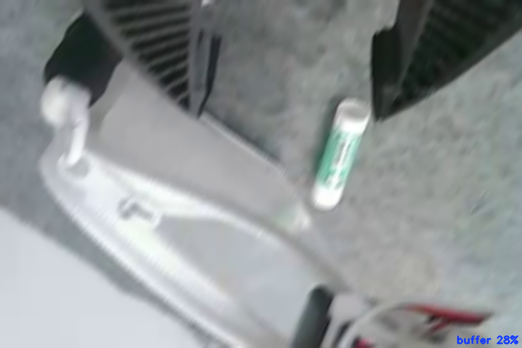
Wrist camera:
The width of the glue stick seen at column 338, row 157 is 0.022 m.
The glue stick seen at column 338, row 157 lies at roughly 0.365 m from the camera.
